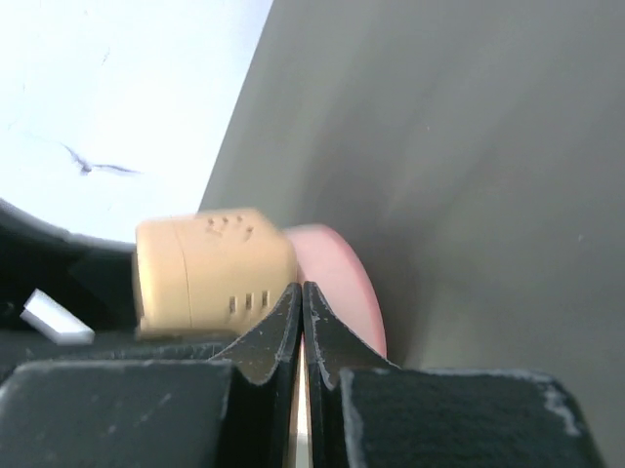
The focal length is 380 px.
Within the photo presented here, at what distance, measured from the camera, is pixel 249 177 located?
1.107 feet

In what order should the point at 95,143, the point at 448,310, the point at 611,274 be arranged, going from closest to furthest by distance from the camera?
the point at 611,274, the point at 448,310, the point at 95,143

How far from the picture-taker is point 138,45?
1.241 ft

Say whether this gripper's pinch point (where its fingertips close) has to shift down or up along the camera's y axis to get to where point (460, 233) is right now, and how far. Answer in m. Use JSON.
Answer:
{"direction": "up", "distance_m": 0.022}

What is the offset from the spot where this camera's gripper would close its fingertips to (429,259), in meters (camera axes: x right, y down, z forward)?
(0.057, -0.010, 0.027)

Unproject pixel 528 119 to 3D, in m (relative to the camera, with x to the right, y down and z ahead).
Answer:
(0.084, -0.046, 0.146)

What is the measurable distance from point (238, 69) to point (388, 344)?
0.361 metres

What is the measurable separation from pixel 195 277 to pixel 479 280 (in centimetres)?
11.1

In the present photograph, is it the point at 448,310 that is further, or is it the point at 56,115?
the point at 56,115

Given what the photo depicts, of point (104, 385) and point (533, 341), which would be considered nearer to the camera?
point (104, 385)

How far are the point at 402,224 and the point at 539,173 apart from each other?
66 mm

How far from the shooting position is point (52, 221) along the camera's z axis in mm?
452

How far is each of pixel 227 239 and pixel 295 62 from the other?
202 millimetres

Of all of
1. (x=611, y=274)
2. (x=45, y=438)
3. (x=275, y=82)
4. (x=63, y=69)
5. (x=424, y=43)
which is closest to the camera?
(x=45, y=438)

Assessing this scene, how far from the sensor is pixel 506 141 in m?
0.153

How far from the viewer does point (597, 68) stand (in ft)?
0.425

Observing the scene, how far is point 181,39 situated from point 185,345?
0.364 meters

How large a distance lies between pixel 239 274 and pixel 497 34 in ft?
0.482

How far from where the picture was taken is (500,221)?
0.151m

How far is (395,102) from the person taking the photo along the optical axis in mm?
206

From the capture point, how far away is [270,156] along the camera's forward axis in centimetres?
31.1

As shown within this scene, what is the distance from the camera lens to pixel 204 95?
43.3 centimetres

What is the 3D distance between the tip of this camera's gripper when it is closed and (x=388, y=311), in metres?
0.062

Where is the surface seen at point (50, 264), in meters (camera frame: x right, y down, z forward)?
(-0.123, 0.013, 0.177)

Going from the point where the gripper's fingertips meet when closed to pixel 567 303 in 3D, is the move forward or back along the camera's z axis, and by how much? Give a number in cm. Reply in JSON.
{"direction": "back", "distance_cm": 2.1}

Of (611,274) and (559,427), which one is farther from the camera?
(611,274)

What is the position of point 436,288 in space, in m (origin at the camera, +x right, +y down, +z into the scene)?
(0.055, 0.023, 0.171)
